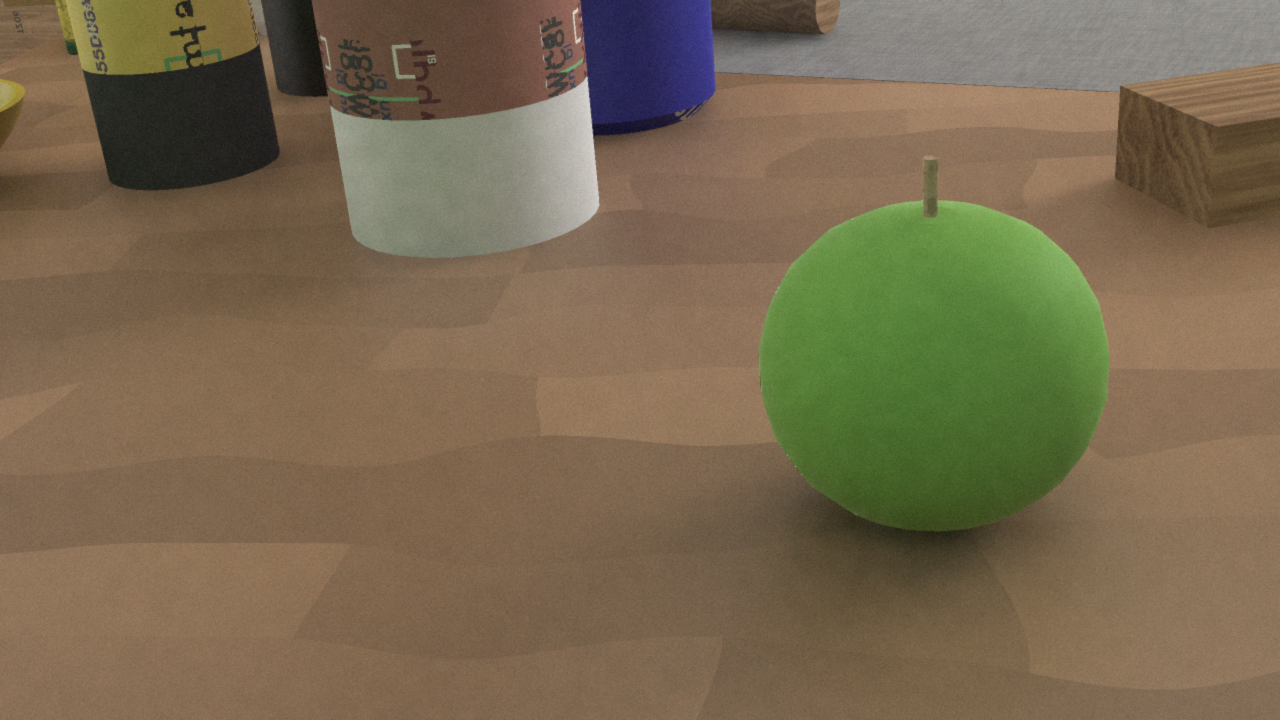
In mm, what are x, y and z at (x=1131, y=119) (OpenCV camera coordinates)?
(140, -68, 414)

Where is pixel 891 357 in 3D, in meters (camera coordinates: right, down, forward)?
(0.040, 0.000, 0.232)

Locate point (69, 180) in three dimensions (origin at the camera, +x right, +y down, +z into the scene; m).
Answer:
(-0.202, -0.064, 0.517)

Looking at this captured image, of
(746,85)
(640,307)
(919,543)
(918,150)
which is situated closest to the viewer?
(919,543)

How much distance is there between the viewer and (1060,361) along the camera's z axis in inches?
9.21

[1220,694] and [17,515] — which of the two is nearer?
[1220,694]

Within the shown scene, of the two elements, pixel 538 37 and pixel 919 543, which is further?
pixel 538 37

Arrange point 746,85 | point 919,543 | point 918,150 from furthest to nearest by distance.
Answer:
1. point 746,85
2. point 918,150
3. point 919,543

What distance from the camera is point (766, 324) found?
25.8cm

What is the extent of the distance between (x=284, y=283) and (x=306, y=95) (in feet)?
0.724

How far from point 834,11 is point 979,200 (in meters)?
0.233

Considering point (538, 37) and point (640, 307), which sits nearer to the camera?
point (640, 307)

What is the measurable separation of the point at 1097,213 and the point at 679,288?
0.121m

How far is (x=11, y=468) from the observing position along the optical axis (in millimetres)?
314

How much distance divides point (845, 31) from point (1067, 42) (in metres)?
0.097

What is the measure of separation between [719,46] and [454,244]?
0.828ft

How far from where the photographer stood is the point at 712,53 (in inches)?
20.75

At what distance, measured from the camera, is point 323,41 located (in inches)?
16.01

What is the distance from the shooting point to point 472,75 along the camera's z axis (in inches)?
15.43

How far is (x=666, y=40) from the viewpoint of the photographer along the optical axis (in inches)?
19.68

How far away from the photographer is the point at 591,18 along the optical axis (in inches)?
19.32

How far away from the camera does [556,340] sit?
0.353 m

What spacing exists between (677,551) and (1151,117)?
22.0cm
